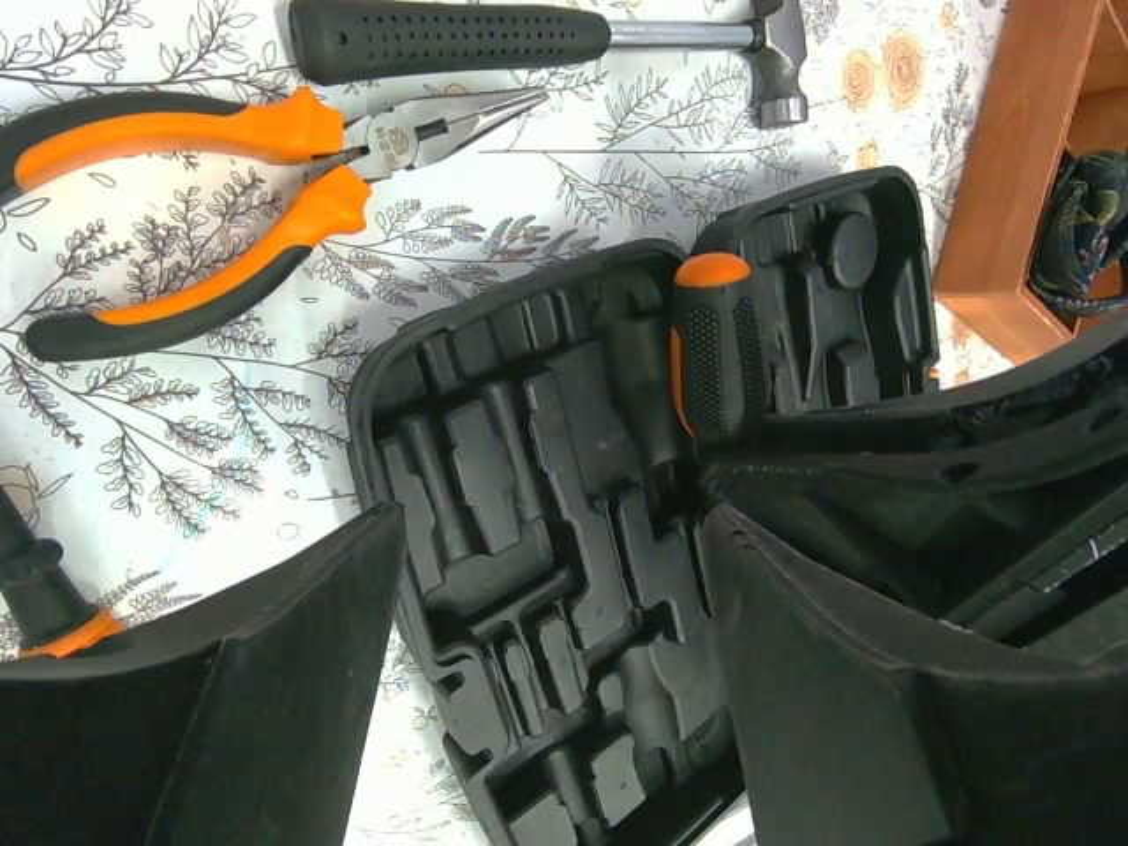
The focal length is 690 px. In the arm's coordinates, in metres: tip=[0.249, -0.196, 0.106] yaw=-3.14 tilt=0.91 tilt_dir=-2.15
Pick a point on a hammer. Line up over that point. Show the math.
Hammer: at (531, 32)
Where the gripper would land: (417, 462)
Gap right in the image ≈ 0.045 m
Gap up in the image ≈ 0.135 m
Image right, in the arm's axes = (cos(yaw), sin(yaw)) = (cos(-3.14), sin(-3.14)) = (-1.000, -0.002)
Image up, in the arm's axes = (-sin(yaw), cos(yaw)) = (0.002, -1.000)
Move = gap right · image right + gap up · image up = 0.045 · (-1.000, -0.002) + 0.135 · (0.002, -1.000) = (-0.045, -0.135) m
New position = tip + move = (0.249, -0.196) + (-0.045, -0.135) = (0.204, -0.331) m
Distance to move = √((-0.045)² + (-0.135)²) = 0.142 m
Lined up already (within 0.02 m)? 0.142 ≥ 0.02, so no
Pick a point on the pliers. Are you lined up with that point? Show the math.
Pliers: at (198, 133)
Where the gripper would land: (417, 462)
Gap right in the image ≈ -0.053 m
Gap up in the image ≈ 0.089 m
Image right, in the arm's axes = (cos(yaw), sin(yaw)) = (cos(-3.14), sin(-3.14)) = (-1.000, -0.002)
Image up, in the arm's axes = (-sin(yaw), cos(yaw)) = (0.002, -1.000)
Move = gap right · image right + gap up · image up = -0.053 · (-1.000, -0.002) + 0.089 · (0.002, -1.000) = (0.053, -0.089) m
New position = tip + move = (0.249, -0.196) + (0.053, -0.089) = (0.302, -0.285) m
Distance to move = √(0.053² + (-0.089)²) = 0.104 m
Lined up (within 0.02 m)? 0.104 ≥ 0.02, so no
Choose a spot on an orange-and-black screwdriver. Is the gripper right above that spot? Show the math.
Orange-and-black screwdriver: at (714, 362)
Where the gripper would land: (417, 462)
Gap right in the image ≈ 0.074 m
Gap up in the image ≈ 0.031 m
Image right, in the arm's axes = (cos(yaw), sin(yaw)) = (cos(-3.14), sin(-3.14)) = (-1.000, -0.002)
Image up, in the arm's axes = (-sin(yaw), cos(yaw)) = (0.002, -1.000)
Move = gap right · image right + gap up · image up = 0.074 · (-1.000, -0.002) + 0.031 · (0.002, -1.000) = (-0.074, -0.031) m
New position = tip + move = (0.249, -0.196) + (-0.074, -0.031) = (0.175, -0.227) m
Distance to move = √((-0.074)² + (-0.031)²) = 0.080 m
Lined up (within 0.02 m)? 0.080 ≥ 0.02, so no
